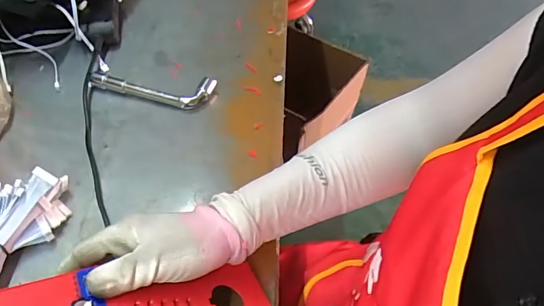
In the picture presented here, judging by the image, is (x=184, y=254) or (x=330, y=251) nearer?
(x=184, y=254)

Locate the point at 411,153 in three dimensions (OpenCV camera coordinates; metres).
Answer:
(0.117, 0.001, 0.378)

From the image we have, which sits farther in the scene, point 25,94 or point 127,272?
point 25,94

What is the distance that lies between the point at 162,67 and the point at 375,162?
323 millimetres

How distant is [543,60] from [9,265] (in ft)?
1.505

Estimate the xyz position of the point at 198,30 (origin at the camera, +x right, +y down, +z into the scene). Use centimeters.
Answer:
(-11.6, -18.8, 64.2)

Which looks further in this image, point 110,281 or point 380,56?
point 380,56

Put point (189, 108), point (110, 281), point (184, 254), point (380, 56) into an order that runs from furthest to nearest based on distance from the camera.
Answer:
1. point (380, 56)
2. point (189, 108)
3. point (184, 254)
4. point (110, 281)

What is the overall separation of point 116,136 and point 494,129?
0.391 meters

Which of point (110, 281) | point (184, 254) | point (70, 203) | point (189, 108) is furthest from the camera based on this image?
point (189, 108)

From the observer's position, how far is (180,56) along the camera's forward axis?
570mm

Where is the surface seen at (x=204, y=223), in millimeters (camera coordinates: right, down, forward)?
(-53, 55, 319)

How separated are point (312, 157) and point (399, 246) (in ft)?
0.362

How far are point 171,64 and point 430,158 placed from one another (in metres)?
0.368

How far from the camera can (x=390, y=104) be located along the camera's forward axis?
410 millimetres

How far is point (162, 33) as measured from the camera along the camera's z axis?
2.095 feet

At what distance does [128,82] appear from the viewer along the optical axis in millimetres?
529

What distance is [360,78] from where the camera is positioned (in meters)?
1.240

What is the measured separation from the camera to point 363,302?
335 millimetres

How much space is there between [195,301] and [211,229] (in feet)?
0.193

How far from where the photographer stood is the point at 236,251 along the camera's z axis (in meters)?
0.329

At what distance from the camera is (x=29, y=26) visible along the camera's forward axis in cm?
55.6

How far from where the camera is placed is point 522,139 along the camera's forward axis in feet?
0.769
